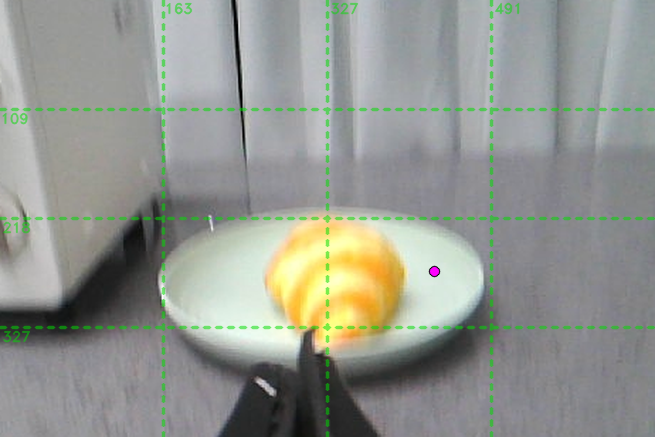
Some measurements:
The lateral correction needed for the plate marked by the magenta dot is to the right.
